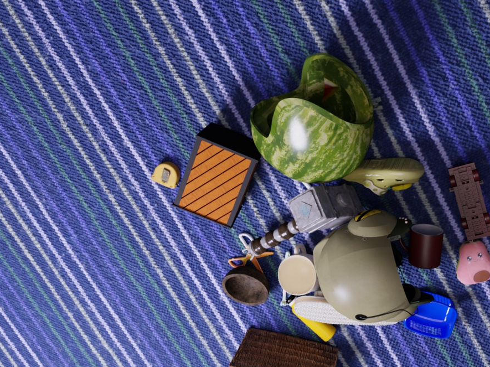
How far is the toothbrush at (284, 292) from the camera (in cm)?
128.9
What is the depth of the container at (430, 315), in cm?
122.1
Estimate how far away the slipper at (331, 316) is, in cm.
124.1
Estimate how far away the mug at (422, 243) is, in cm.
117.4
